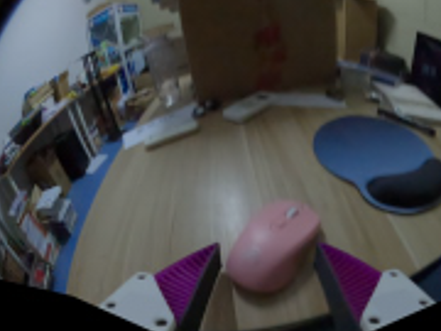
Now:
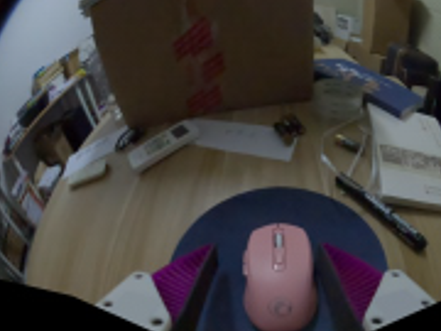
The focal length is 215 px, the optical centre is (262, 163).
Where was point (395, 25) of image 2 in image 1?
[364, 33]
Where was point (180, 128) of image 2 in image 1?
[260, 95]
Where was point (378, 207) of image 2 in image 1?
[406, 118]
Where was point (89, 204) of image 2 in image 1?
[193, 150]
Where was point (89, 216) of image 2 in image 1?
[201, 156]
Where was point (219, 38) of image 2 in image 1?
[285, 35]
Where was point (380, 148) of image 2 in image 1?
[393, 98]
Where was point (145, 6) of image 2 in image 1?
[234, 2]
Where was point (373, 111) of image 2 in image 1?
[378, 84]
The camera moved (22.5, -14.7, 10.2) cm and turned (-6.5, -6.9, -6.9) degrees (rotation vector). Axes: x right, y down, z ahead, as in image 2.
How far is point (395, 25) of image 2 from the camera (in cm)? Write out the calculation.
Same point in image 1: (364, 33)
Lens distortion: too large to triangulate
Estimated depth ≈ 132.1 cm
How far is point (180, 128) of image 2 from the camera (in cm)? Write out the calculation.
Same point in image 1: (260, 95)
Lens distortion: too large to triangulate
Estimated depth ≈ 36.3 cm
